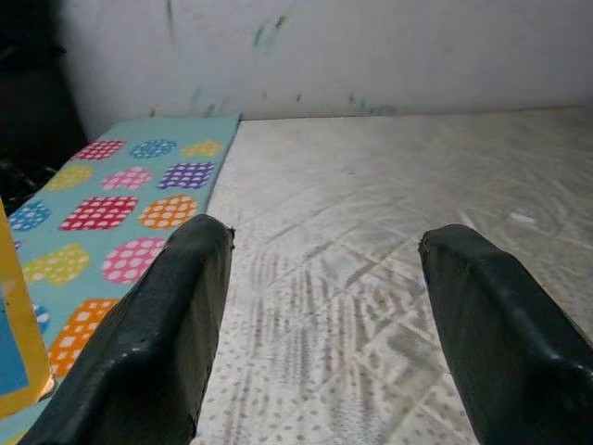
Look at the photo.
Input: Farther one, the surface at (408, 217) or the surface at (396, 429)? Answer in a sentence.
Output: The surface at (408, 217) sits farther back.
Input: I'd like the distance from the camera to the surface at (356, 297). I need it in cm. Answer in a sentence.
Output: That's 59.7 cm.
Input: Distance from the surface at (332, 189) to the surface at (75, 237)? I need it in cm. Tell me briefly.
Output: Approximately 55.3 cm.
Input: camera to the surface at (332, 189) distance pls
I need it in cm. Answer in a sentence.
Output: The surface at (332, 189) sits about 88.5 cm away.
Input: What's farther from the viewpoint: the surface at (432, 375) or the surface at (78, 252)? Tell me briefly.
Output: Probably the surface at (78, 252).
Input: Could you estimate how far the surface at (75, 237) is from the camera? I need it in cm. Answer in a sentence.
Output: That's 76.2 cm.
